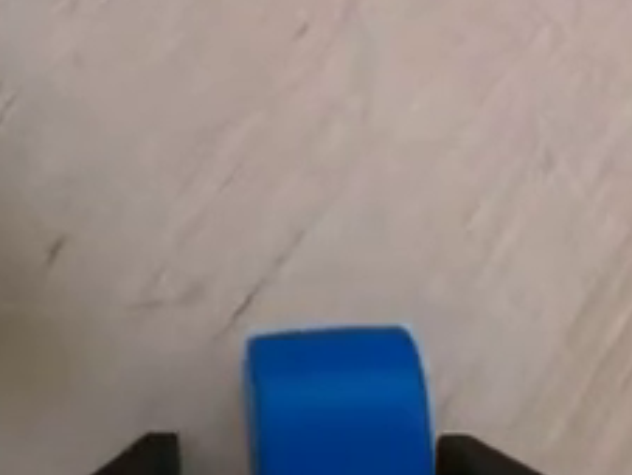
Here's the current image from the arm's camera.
Report the depth value at the point at (77, 122).
A) 0.237 metres B) 0.117 metres
Answer: B) 0.117 metres
Would you say the point at (425, 417) lies more than 0.04 metres from where the camera is?
A) Yes B) No
Answer: A) Yes
Can you tell me which is farther away, the point at (318, 237) or the point at (299, 414)?
A) the point at (318, 237) B) the point at (299, 414)
Answer: A) the point at (318, 237)
If I'm looking through this camera, how far away is the point at (335, 349)?
A) 0.147 metres B) 0.060 metres C) 0.038 metres D) 0.094 metres
Answer: D) 0.094 metres
Work out how far the point at (60, 451) is from the camera's viewpoint.
A) 0.106 metres B) 0.072 metres
Answer: A) 0.106 metres
what depth is the point at (127, 68) at
A) 0.213 metres B) 0.120 metres
Answer: B) 0.120 metres
Please determine how far apart the point at (318, 237) and the point at (127, 68) are.
A) 0.020 metres B) 0.033 metres
Answer: B) 0.033 metres
